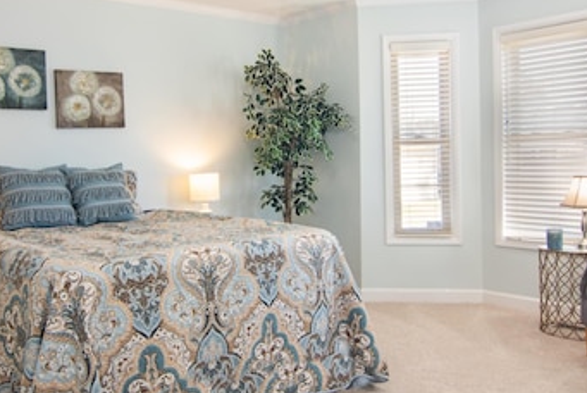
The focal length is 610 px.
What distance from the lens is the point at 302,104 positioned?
16.5 ft

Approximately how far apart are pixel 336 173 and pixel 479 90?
132 cm

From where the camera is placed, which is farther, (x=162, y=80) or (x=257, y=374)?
(x=162, y=80)

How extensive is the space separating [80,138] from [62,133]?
0.45 feet

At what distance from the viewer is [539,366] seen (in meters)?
3.57

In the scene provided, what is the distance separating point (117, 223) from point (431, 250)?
2.55 m

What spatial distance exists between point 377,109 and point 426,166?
603 millimetres

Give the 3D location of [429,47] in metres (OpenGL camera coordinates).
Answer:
(1.08, 1.20, -5.00)

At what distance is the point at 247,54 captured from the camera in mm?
5409

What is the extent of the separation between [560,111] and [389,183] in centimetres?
134

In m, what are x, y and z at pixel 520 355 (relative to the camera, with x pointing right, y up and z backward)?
(1.31, -0.92, -3.74)

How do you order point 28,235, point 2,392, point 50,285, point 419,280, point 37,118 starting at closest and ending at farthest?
point 50,285 < point 2,392 < point 28,235 < point 37,118 < point 419,280

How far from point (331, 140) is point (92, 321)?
334 centimetres

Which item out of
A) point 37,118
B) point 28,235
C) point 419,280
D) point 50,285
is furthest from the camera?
point 419,280

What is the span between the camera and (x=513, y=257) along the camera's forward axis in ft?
15.9

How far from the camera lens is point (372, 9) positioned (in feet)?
16.5

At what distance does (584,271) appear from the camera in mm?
3943

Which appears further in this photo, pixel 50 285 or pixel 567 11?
pixel 567 11

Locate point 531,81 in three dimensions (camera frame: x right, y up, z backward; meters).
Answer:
(1.76, 0.86, -4.72)

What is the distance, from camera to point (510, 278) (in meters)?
4.88

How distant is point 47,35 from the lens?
4.22 meters

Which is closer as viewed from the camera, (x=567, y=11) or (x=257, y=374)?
(x=257, y=374)

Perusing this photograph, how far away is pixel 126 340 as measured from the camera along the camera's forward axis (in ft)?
7.86
